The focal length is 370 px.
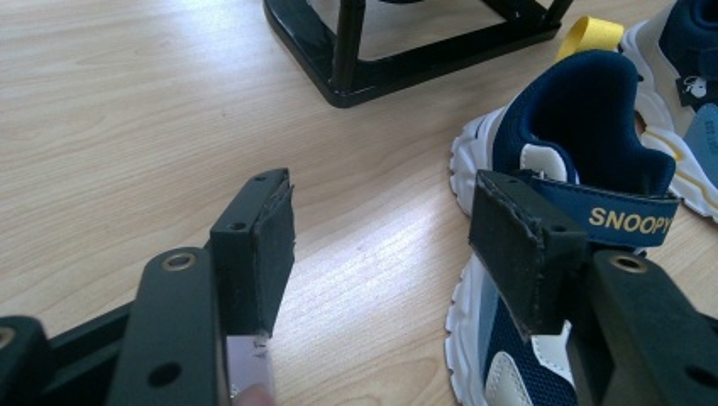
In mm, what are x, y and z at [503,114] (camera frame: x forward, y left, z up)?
(223, -90, 54)

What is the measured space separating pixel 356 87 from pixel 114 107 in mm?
170

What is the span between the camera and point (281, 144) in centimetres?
25.3

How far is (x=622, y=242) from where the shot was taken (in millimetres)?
146

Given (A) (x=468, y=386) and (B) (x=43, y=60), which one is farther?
(B) (x=43, y=60)

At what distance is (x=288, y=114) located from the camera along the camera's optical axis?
0.269 meters

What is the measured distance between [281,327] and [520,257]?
143mm

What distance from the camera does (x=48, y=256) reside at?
0.635 ft

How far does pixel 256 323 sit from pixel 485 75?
31.2 centimetres

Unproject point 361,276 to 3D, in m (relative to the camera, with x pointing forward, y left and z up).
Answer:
(0.212, -0.003, -0.043)

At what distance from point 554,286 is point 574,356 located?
14 mm

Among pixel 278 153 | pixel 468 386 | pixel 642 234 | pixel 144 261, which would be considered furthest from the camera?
pixel 278 153

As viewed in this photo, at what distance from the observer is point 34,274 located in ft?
0.617

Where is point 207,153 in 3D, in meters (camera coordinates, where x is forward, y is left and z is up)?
(0.242, 0.099, 0.033)

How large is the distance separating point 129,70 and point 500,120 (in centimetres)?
26.5

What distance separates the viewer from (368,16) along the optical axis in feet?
1.133

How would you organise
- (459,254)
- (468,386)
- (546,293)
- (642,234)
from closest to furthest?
1. (546,293)
2. (642,234)
3. (468,386)
4. (459,254)

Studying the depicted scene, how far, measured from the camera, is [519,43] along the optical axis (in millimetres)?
343

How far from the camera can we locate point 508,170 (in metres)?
0.187

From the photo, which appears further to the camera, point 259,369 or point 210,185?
point 210,185

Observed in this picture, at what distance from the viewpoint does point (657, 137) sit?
29.0cm

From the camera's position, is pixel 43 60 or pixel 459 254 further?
pixel 43 60

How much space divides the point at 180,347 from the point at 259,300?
0.086 ft
